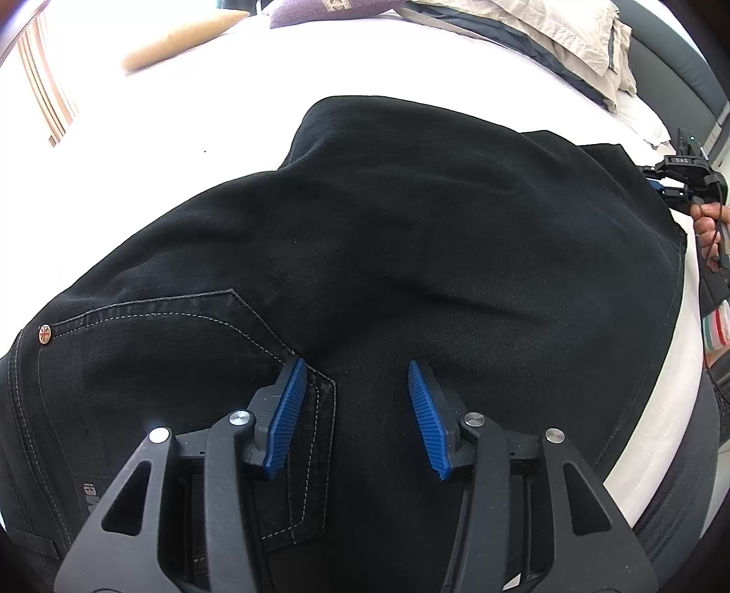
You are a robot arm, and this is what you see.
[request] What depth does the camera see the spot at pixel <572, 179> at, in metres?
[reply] approximately 0.16 m
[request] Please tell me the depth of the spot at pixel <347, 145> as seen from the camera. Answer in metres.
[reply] approximately 0.14 m
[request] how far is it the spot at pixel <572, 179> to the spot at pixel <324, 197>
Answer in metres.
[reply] approximately 0.19 m
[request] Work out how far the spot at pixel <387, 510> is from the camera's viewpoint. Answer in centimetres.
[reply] approximately 10 cm
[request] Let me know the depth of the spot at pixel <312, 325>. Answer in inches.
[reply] approximately 5 in
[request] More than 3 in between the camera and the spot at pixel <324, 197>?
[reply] yes
